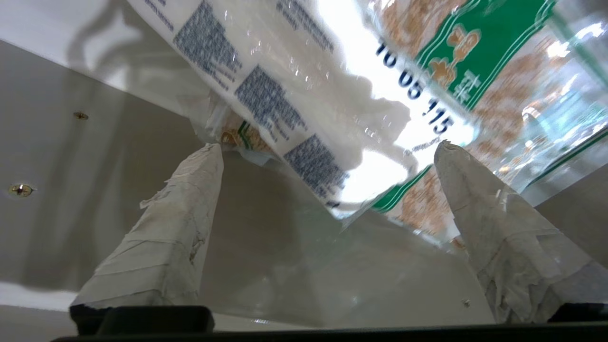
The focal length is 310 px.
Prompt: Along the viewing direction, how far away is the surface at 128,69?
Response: 8.1 inches

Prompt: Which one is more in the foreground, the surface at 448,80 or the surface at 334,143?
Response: The surface at 334,143

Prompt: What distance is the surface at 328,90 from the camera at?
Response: 5.9 inches

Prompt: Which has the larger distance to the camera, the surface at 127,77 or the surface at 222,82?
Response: The surface at 127,77

